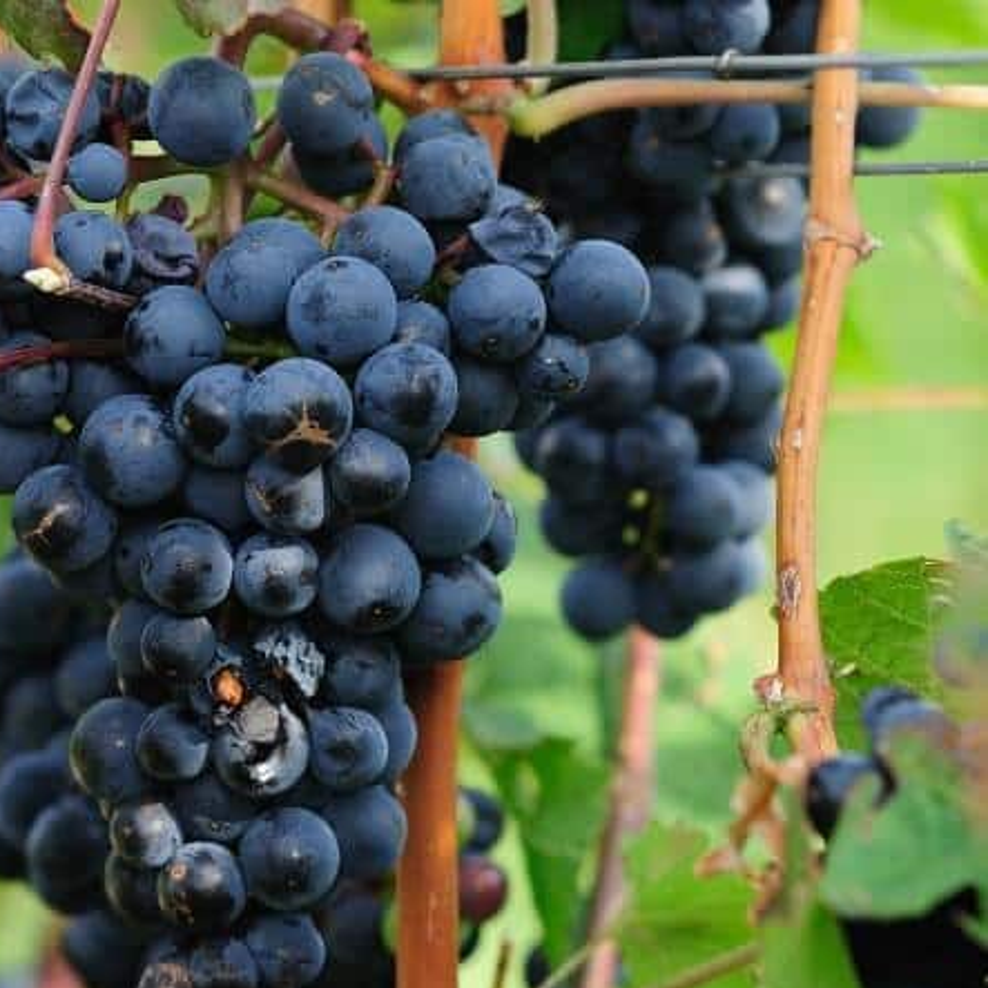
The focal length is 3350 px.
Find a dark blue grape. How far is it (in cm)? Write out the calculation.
Location: (259, 270)
Edges: (221, 315), (302, 226)
Size in pixels = √((302 - 221)² + (315 - 226)²) = 120 px
True size ≈ 1.5 cm
Distance = focal length × true size / size in pixels = 3350 × 1.5 / 120 = 41.9 cm
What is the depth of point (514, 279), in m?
0.43
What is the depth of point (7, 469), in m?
0.44
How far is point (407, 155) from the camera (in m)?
0.45
